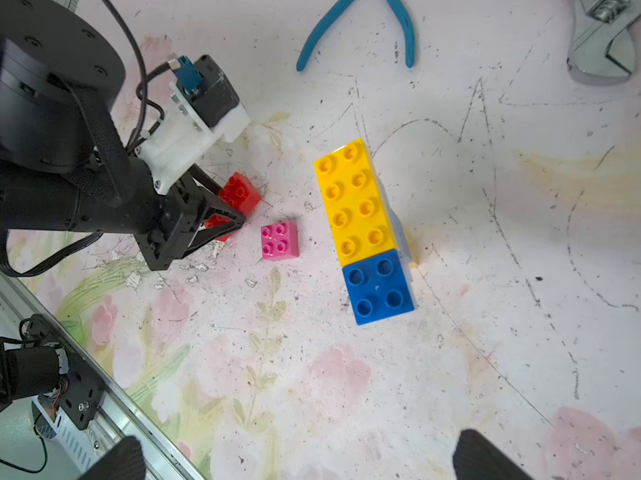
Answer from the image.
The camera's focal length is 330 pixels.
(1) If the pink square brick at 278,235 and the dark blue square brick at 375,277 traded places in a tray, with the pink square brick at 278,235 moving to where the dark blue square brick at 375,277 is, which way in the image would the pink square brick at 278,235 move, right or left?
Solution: right
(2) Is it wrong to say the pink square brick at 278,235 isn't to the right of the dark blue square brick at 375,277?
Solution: no
